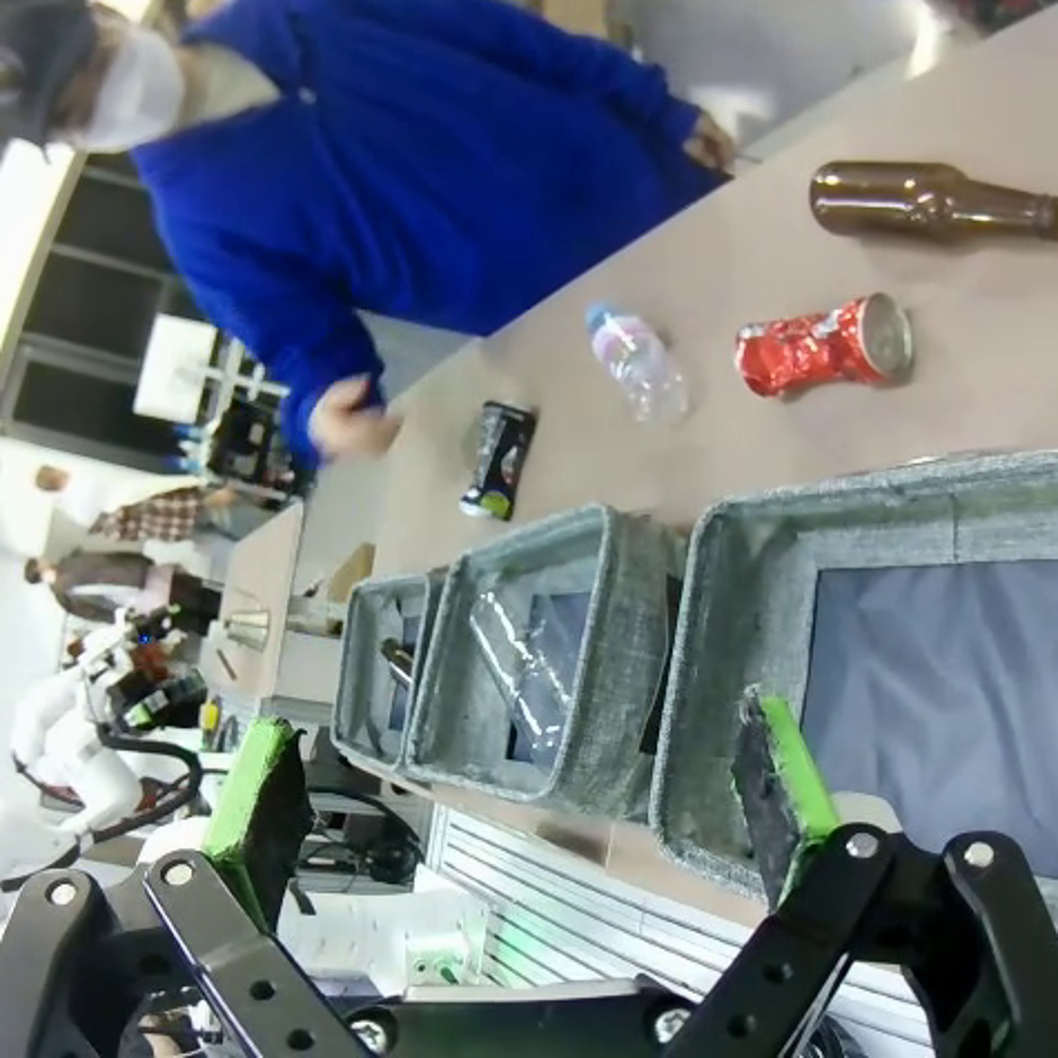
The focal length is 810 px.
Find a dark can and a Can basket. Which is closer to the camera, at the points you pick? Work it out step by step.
Dark can: at (500, 459), depth: about 88.5 cm
Can basket: at (898, 524), depth: about 43.3 cm
Compare the depths: 43.3 < 88.5
Answer: Can basket
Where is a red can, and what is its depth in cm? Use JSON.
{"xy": [825, 344], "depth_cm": 47.5}
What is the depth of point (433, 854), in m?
1.216
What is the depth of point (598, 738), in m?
0.524
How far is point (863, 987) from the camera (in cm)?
51.9
